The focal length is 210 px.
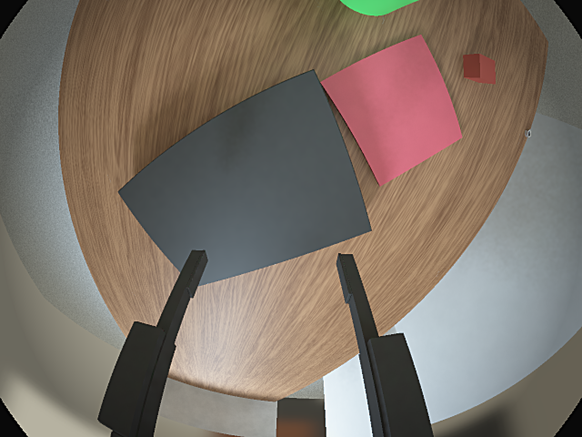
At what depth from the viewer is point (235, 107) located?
0.120 m

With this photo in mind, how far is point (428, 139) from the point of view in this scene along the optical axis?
147 millimetres

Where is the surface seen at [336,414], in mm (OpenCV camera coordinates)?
(197, 857, 634)

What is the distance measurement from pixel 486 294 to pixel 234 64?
60.7cm

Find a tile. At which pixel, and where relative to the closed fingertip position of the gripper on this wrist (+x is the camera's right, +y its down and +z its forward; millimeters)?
(396, 107), offset (95, -113, -7)

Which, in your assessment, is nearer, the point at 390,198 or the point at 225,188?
the point at 225,188

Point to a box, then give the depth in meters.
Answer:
(253, 185), 0.148 meters

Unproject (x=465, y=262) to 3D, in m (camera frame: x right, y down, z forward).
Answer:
(0.455, 0.115, 0.416)

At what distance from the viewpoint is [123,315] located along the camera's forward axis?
332mm

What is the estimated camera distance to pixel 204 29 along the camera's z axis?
4.24 inches

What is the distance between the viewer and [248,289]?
0.251m

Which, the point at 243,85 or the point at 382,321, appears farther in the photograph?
the point at 382,321

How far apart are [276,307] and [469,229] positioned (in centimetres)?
27.4

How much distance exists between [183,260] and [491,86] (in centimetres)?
35.9

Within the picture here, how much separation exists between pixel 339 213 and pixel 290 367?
0.423 meters

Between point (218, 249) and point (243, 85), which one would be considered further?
point (218, 249)

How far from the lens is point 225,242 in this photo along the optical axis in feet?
0.576

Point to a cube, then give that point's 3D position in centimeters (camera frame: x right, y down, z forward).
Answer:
(476, 71), at (15.5, -12.3, 9.8)

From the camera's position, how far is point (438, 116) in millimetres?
135

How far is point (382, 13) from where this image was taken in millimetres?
92
